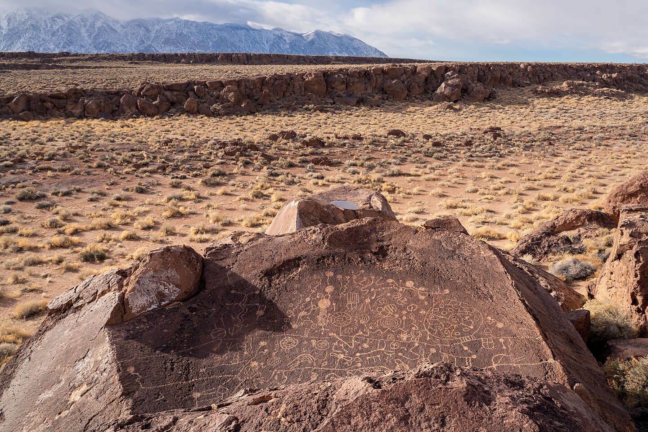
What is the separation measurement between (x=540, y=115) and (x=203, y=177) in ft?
108

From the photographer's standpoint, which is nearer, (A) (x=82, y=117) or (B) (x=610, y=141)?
(B) (x=610, y=141)

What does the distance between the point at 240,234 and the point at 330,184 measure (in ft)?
36.3

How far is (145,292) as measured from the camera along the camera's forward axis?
3859 mm

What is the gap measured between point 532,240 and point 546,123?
1073 inches

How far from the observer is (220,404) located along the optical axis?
253cm

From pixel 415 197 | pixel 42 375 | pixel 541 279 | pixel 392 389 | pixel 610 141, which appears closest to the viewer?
pixel 392 389

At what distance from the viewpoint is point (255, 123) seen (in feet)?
104

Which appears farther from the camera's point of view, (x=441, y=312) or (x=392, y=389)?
(x=441, y=312)

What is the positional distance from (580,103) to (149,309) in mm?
48726

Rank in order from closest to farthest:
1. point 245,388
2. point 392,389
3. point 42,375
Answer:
point 392,389, point 245,388, point 42,375

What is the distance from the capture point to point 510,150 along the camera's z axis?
74.7 ft

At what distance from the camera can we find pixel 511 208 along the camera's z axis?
13.0 meters

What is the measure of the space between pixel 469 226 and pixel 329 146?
14.3 meters

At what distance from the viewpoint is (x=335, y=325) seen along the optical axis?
357cm

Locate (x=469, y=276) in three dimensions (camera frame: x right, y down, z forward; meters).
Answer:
(1.65, 0.68, 4.02)

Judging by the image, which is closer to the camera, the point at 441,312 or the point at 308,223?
the point at 441,312

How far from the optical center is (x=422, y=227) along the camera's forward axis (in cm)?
491

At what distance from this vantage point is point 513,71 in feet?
150

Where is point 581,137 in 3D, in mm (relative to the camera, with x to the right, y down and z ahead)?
(18225, -5597, 25219)

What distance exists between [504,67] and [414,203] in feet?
136

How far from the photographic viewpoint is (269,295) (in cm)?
400

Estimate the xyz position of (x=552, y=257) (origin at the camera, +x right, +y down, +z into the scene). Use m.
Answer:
(5.32, 0.97, 8.30)
